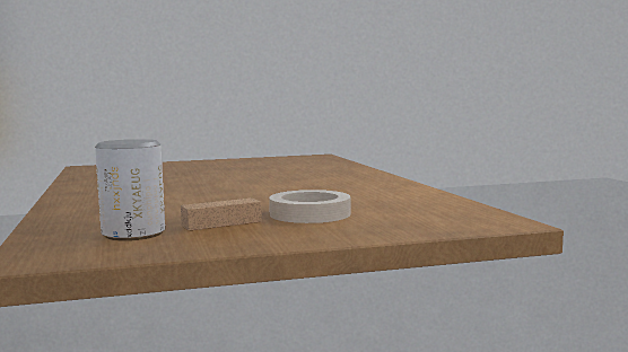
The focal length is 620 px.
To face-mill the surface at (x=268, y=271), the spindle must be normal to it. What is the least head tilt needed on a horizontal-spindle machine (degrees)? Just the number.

0

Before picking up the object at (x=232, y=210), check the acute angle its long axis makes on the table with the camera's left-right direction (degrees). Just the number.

29

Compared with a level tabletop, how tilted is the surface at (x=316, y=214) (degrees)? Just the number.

90

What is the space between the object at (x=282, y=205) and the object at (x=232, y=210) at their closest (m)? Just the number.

0.022

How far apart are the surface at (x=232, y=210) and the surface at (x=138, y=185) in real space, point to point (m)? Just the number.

0.127

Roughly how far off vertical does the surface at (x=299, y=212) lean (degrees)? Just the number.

0

